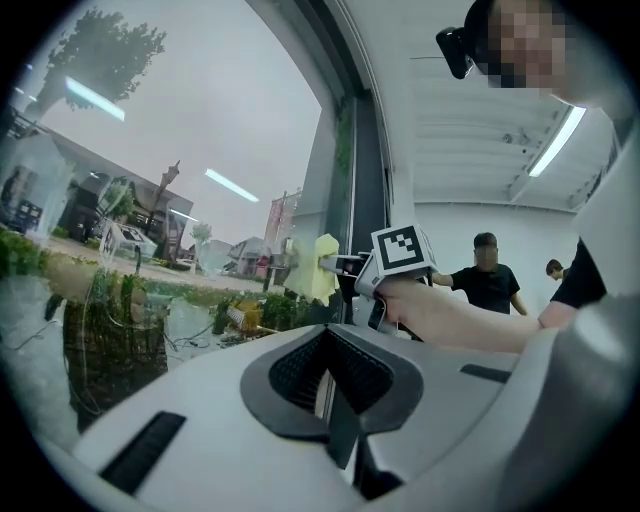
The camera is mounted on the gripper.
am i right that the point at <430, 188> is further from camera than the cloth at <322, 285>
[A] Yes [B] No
[A] Yes
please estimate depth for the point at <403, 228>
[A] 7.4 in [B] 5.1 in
[A] 7.4 in
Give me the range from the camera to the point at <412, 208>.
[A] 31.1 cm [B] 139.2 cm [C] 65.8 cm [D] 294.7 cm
[B] 139.2 cm
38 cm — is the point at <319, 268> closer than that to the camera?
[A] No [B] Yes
[B] Yes
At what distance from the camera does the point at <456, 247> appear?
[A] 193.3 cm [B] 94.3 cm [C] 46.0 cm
[A] 193.3 cm
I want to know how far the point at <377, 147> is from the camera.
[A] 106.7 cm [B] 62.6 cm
[B] 62.6 cm
